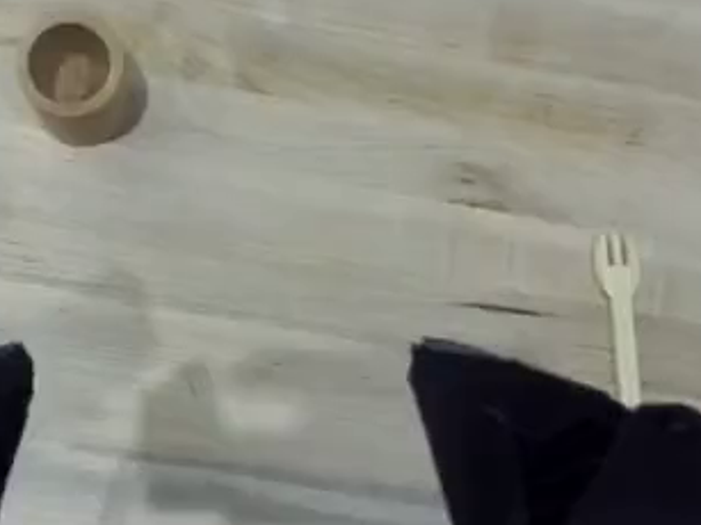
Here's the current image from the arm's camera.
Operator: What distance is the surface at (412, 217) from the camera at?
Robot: 511 millimeters from the camera.
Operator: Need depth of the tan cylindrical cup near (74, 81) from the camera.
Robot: 456 millimeters or so.
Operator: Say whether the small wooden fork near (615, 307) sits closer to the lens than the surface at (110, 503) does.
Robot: No.
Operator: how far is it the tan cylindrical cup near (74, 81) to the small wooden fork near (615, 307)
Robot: Around 341 millimeters.
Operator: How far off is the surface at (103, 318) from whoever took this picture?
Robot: Looks like 466 millimeters.
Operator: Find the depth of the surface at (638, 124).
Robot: The surface at (638, 124) sits about 548 millimeters away.
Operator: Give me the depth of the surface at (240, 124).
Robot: Maybe 498 millimeters.
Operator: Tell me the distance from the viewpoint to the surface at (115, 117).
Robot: It's about 452 millimeters away.
